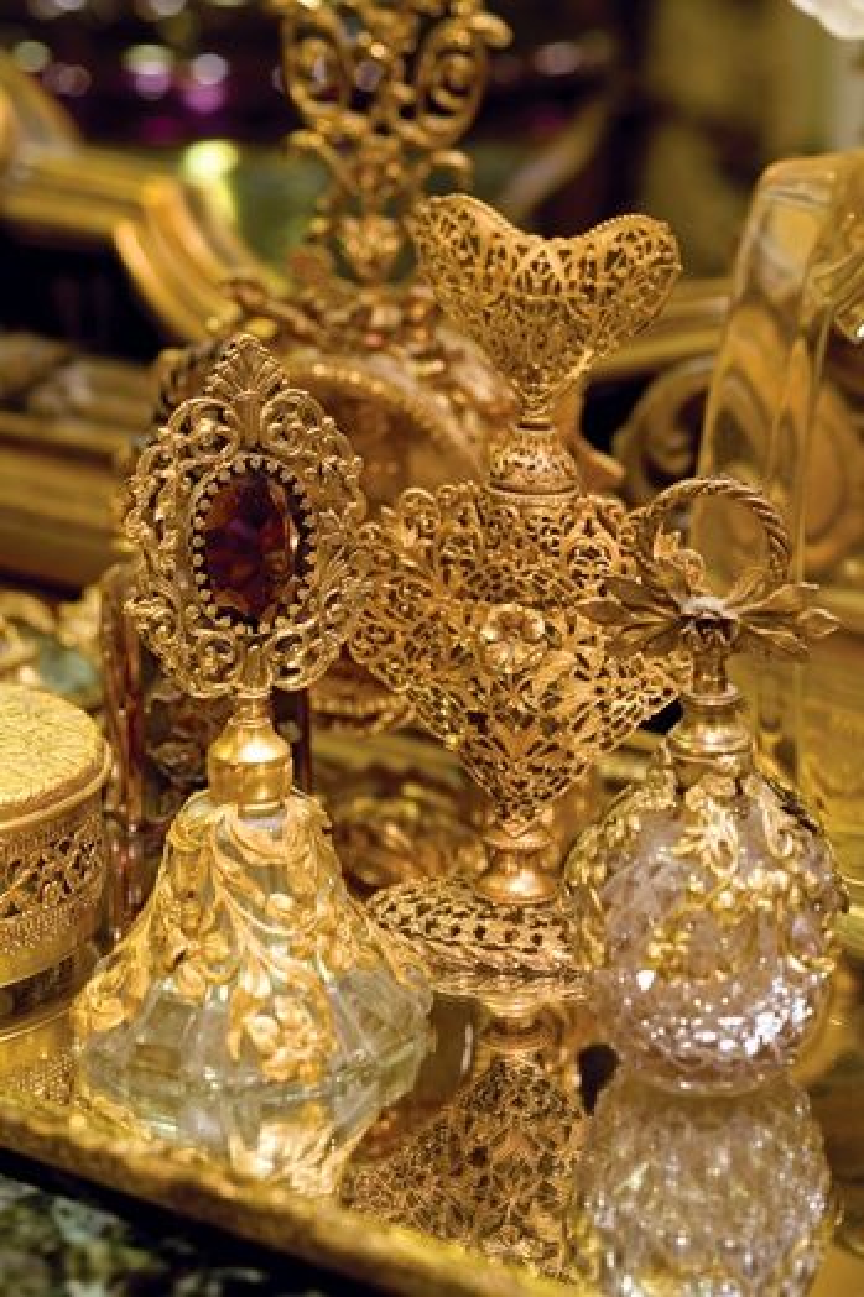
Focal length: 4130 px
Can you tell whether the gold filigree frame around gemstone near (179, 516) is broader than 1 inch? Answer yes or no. yes
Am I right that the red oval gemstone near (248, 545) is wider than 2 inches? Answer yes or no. no
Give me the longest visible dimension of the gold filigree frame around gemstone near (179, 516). about 2.9 inches
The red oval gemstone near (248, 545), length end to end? about 1.2 inches
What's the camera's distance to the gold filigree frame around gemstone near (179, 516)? about 34.2 inches
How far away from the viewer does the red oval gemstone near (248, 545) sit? about 34.4 inches
